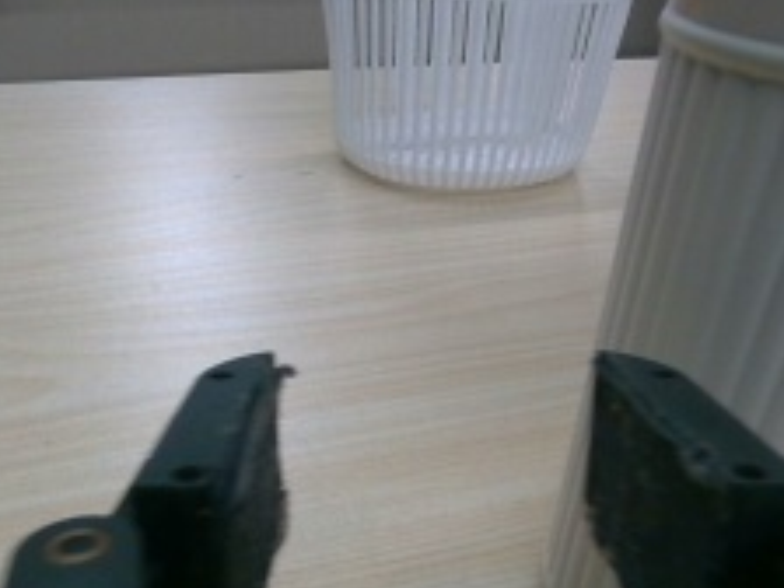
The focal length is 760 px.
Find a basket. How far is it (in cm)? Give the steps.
Location: (474, 22)
Edges: (330, 63), (610, 63)
Span in pixels = 610 − 330 = 280 px
Actual span ≈ 12.2 cm
Distance from the camera = focal length × actual span ÷ span in pixels = 760 × 12.2 ÷ 280 = 33.1 cm
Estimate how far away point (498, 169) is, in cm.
34.1
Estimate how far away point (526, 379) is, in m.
0.24
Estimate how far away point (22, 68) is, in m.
1.48
